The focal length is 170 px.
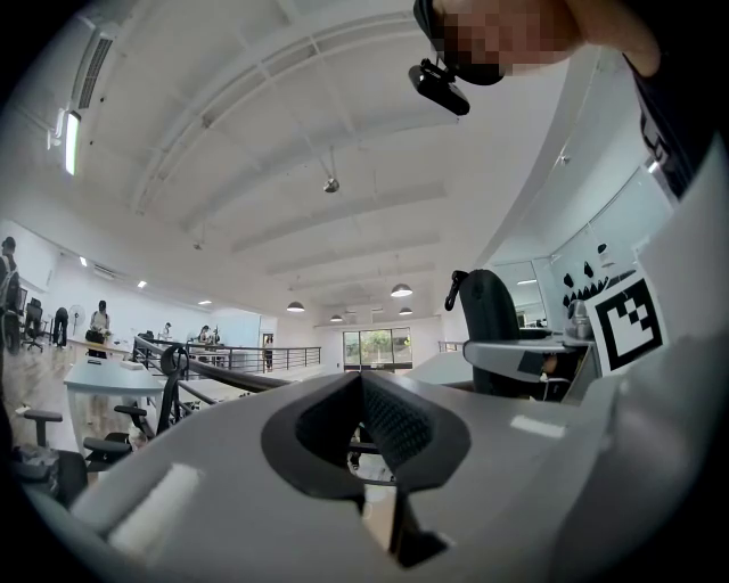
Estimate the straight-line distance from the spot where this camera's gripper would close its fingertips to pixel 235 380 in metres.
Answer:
0.973

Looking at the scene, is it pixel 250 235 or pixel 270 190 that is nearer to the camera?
pixel 270 190

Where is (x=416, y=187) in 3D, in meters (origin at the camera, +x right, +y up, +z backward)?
(0.992, 1.849, -2.779)

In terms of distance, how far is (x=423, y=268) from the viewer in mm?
5183

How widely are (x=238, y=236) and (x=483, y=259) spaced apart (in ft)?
16.592

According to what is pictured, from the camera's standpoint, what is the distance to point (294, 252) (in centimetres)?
443.4

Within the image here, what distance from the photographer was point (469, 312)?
0.181 meters

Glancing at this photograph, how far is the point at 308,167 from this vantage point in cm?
229.1

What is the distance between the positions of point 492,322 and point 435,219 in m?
4.023

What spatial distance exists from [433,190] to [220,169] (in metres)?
3.653

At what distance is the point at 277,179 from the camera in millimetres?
2386

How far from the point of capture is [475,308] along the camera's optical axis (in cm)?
17.5

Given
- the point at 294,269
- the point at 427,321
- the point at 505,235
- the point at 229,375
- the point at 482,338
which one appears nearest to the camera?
the point at 482,338

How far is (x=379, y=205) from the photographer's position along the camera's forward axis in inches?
125.83

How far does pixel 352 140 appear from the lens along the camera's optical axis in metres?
1.921

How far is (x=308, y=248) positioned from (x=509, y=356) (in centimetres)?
465.7

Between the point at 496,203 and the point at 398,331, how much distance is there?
6.114 metres

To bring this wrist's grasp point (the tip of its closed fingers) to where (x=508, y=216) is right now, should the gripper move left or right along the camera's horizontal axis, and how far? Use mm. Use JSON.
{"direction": "right", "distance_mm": 1460}

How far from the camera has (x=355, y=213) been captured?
3.376 meters

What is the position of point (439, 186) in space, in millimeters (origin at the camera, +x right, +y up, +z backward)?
(1422, 1894, -2731)

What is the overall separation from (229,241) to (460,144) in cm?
518.2

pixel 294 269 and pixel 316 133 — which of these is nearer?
pixel 316 133

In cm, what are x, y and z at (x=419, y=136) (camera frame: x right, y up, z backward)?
(81.7, 215.5, -187.6)

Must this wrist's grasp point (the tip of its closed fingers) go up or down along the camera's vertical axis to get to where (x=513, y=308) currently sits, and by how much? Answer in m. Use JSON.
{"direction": "up", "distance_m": 0.032}

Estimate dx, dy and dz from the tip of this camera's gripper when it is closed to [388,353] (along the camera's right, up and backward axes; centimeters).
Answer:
(114.6, -267.3, -683.5)

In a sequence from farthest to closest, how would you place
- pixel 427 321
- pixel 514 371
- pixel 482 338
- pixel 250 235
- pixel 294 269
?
pixel 427 321 > pixel 294 269 > pixel 250 235 > pixel 482 338 > pixel 514 371

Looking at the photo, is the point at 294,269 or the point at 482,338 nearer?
the point at 482,338
